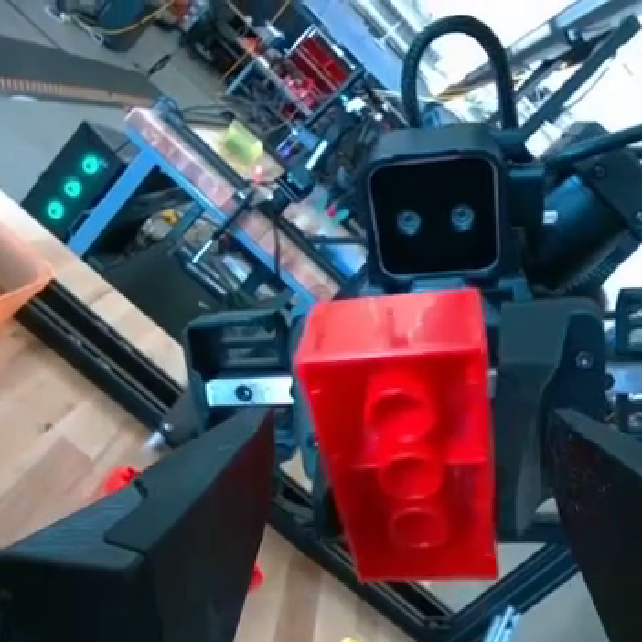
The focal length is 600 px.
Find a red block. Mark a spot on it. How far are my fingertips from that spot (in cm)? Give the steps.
Where the fingertips would meet: at (422, 438), depth ≈ 11.0 cm
Red block: at (390, 357), depth ≈ 10.1 cm
Forward = object depth - fingertip depth = 10.1 - 11.0 = -0.9 cm
Right of the fingertips ≈ -0.6 cm
Down from the fingertips ≈ -1.5 cm
Total distance = √(forward² + right² + down²) = √((-0.9)² + (-0.6)² + (-1.5)²) = 1.8 cm
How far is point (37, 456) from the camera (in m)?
0.473
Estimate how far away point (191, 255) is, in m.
2.516
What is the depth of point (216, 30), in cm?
480.8
